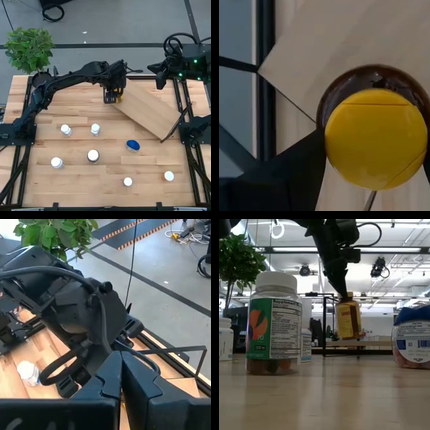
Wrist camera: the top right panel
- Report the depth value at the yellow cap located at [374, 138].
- Roughly 3.5 inches.
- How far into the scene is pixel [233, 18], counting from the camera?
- Roughly 16.6 inches from the viewpoint.
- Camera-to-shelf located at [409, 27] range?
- Roughly 8.4 inches from the viewpoint.
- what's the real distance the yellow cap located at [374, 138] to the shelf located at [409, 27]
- My estimate is 6.8 inches.
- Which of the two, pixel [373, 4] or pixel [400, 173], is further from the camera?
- Pixel [373, 4], it's more distant.
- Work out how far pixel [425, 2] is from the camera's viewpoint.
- 8.2 inches, roughly.
